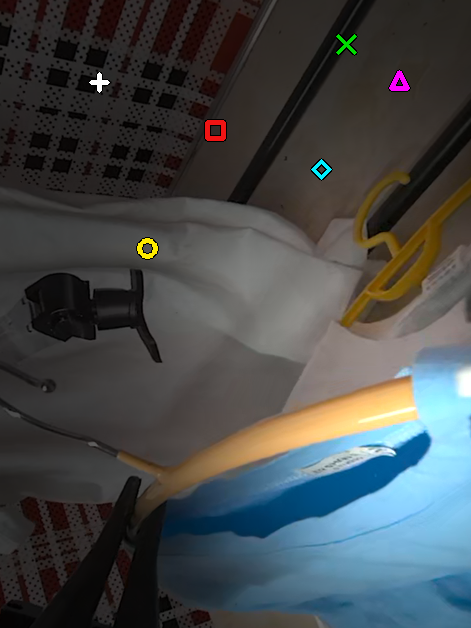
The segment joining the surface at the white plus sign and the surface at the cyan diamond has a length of 278 mm.
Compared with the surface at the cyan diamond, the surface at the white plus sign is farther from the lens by 100 mm.
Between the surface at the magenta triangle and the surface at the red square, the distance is 254 mm.
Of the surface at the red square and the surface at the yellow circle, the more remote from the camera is the surface at the red square.
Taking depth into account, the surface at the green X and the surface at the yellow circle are 256 mm apart.
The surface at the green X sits 541 mm from the camera.
